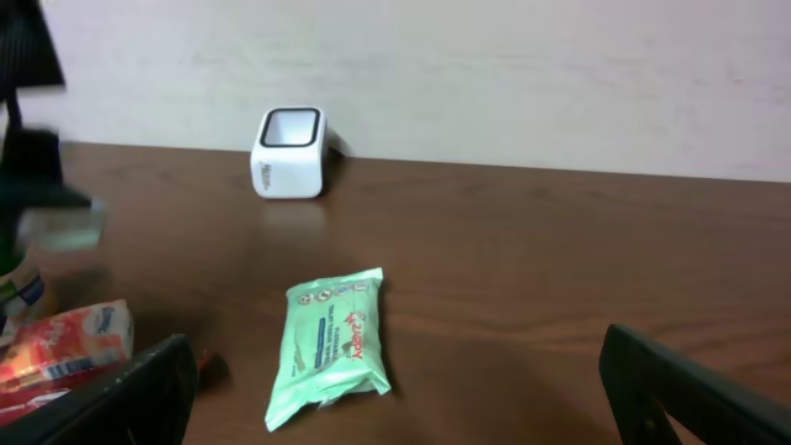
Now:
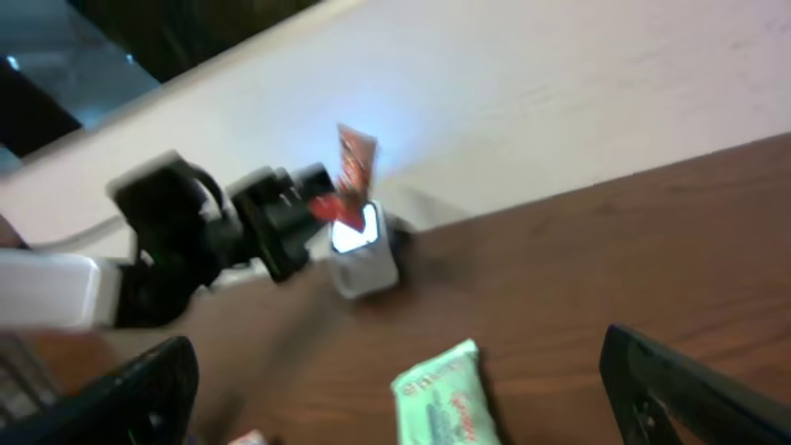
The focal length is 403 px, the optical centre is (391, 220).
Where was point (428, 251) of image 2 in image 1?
[357, 177]
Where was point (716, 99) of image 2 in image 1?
[658, 127]
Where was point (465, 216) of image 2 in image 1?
[403, 156]
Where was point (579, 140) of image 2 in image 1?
[534, 120]
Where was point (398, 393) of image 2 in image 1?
[293, 300]
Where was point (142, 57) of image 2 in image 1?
out of view
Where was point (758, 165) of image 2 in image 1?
[665, 196]
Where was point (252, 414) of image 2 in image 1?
[120, 283]
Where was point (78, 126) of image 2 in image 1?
out of view
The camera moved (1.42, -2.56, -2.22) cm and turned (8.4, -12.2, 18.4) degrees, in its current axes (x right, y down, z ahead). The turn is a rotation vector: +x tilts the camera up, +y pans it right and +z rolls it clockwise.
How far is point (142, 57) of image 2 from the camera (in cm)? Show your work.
Same point in image 1: out of view, so can't triangulate
Estimated depth: about 75.3 cm
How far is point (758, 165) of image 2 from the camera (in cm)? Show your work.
Same point in image 1: (665, 196)
Lens distortion: small
With the camera's turn undone = (665, 196) rotated by (-8.4, 12.2, -18.4) degrees = (789, 140)
Shift in x = 789 - 758 = 31 px
Pixels from centre = 789 - 391 = 398 px
Depth = (focal length * move right - pixels from centre * move ahead) / shift = (403 * 1.42 - 398 * (-2.22)) / 31 = (572.26 - (-883.56)) / 31 = 1455.82 / 31 = 47.0 cm
